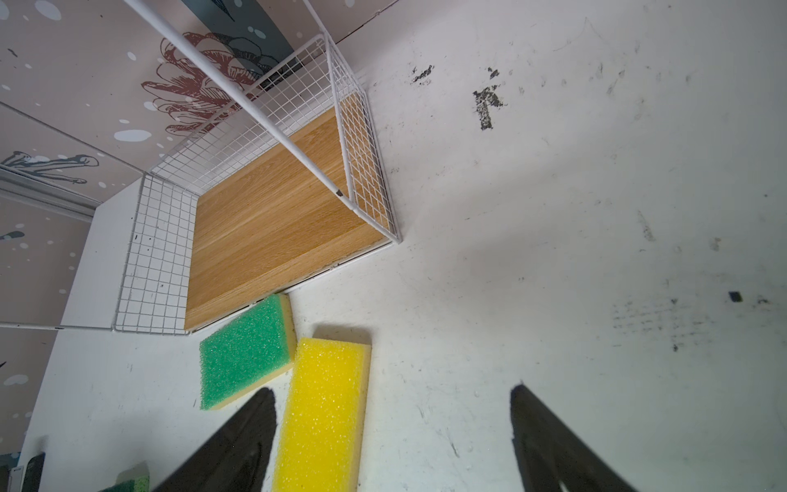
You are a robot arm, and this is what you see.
With respect to the fingers, the yellow sponge @ (318, 460) is located on the left.
With respect to the fingers, the green sponge @ (247, 352) is located on the left.
The approach depth from the fingertips to the green sponge @ (247, 352) is about 14.1 cm.
For the fingertips to be even with the yellow sponge @ (318, 460), the arm must advance 5.9 cm.
In the camera picture, the jaws need to travel toward the yellow sponge @ (318, 460) by going down.
